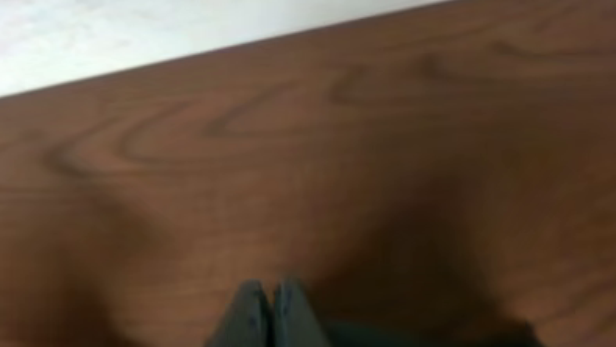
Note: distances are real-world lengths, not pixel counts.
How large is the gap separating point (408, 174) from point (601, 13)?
0.831 feet

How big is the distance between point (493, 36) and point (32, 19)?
1.562 ft

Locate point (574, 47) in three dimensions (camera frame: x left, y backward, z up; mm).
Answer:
(-256, -497, 122)

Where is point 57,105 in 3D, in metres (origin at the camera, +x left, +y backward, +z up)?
(0.303, -0.587, 0.082)

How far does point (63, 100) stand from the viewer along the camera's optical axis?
0.589 metres

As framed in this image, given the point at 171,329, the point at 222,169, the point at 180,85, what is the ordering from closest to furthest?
the point at 171,329 < the point at 222,169 < the point at 180,85

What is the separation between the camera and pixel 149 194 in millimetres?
517

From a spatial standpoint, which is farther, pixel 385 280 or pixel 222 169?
pixel 222 169

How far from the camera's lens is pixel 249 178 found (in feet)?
1.654

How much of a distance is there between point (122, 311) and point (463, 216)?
12.63 inches

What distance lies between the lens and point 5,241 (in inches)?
20.68

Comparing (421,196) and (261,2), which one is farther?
(261,2)

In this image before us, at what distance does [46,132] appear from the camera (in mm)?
574

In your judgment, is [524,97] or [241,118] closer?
[524,97]

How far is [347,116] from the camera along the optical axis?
20.15 inches

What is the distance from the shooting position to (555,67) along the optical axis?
0.492 metres

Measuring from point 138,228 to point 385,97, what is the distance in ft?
0.920

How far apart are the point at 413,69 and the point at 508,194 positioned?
155 mm

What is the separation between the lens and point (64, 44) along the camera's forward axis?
537 mm

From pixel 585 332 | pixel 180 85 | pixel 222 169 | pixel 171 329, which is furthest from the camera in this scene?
pixel 180 85

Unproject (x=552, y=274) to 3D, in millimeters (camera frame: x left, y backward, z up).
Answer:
(-193, -423, -79)

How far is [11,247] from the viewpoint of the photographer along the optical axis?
1.708 ft

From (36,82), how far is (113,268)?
0.268 meters
